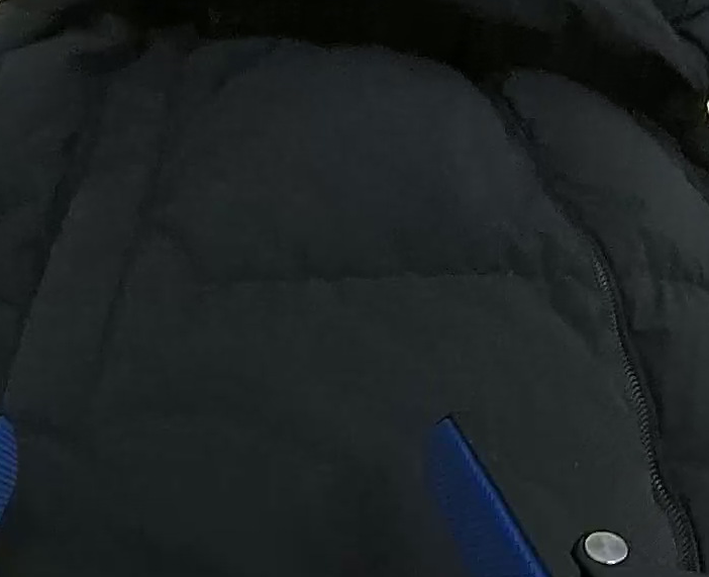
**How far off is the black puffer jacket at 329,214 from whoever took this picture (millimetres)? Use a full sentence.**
The photo places the black puffer jacket at 329,214 at a depth of 219 mm.

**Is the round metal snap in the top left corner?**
No, it's near the bottom right.

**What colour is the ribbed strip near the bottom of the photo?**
The ribbed strip is blue.

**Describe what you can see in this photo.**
A dark padded garment, which looks like a jacket, fills nearly the whole view. It has stitched seams, a zip running down the right side and a round metal snap near the bottom right. Bright blue ribbed pieces show at the lower left edge and near the bottom.

